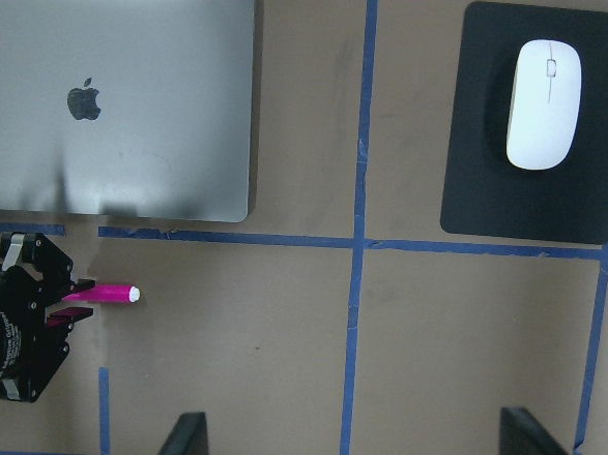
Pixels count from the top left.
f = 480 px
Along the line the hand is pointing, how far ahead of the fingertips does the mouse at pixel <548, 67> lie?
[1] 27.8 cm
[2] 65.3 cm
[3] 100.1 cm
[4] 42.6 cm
[1]
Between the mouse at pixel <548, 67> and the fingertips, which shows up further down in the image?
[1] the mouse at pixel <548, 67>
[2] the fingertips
[2]
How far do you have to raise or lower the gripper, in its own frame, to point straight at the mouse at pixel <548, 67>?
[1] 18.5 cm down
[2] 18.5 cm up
[2]
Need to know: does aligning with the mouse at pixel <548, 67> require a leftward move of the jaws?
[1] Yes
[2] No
[2]
